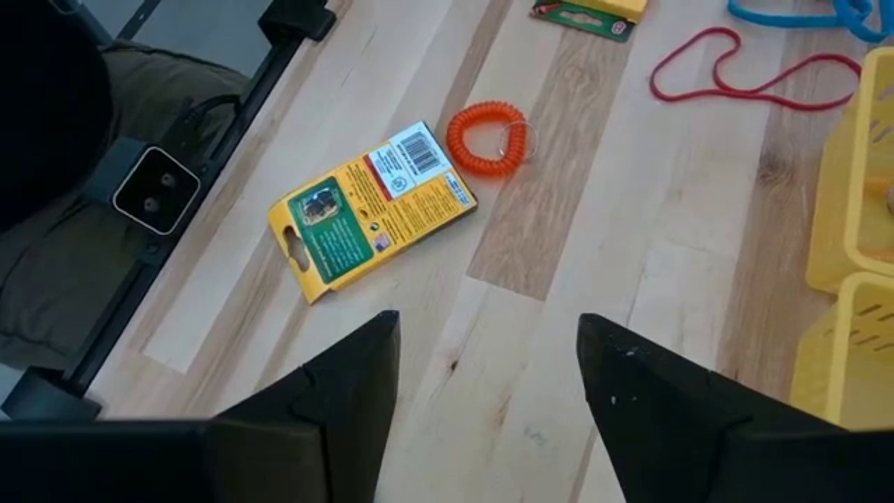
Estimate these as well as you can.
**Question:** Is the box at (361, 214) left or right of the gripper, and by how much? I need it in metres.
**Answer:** 0.062 m left.

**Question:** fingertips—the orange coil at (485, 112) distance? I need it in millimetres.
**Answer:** Around 210 mm.

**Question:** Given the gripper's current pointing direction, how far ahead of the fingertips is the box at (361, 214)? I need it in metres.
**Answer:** Around 0.163 m.

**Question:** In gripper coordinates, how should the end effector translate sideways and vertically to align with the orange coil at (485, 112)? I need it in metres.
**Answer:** 0.013 m right / 0.038 m up.

